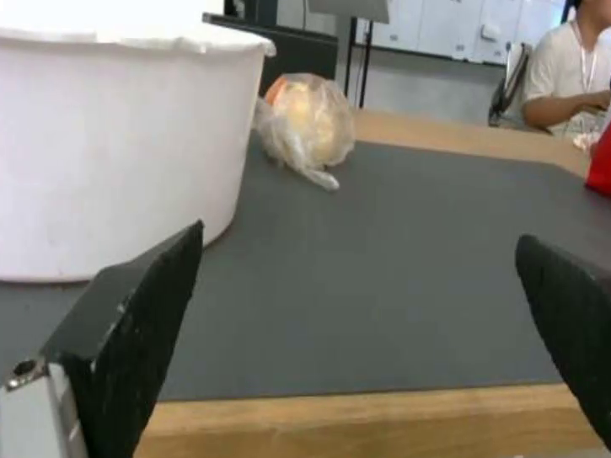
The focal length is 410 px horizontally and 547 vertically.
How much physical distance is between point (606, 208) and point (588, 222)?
8.0 cm

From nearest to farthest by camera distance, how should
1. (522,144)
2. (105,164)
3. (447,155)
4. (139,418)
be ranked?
(139,418) < (105,164) < (447,155) < (522,144)

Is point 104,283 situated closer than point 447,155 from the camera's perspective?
Yes

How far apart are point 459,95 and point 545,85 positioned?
4.282ft

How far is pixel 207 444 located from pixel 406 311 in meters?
0.136

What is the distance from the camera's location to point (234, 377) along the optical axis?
18.8cm

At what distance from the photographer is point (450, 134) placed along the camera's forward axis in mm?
748

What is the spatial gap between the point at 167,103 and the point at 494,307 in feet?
0.724

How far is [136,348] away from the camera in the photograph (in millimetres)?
92

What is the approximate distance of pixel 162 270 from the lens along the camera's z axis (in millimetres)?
105

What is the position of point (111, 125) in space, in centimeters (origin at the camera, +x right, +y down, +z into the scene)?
(-9.4, -3.8, 20.6)

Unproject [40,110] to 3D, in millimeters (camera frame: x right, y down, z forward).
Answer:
(-119, -40, 191)

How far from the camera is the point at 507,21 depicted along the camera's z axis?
9.806ft

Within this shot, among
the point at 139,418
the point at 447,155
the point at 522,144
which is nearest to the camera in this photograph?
the point at 139,418

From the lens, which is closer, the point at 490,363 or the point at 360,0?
the point at 490,363

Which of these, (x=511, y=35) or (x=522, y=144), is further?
(x=511, y=35)

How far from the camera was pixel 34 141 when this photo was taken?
196mm

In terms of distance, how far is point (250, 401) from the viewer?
178 millimetres

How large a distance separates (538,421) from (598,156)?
0.451 m

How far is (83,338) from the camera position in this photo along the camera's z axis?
0.081 meters

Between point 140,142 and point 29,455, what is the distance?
0.561 feet

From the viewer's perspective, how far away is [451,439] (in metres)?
0.186

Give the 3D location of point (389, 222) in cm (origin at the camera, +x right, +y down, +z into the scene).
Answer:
(7.5, -0.4, 36.0)
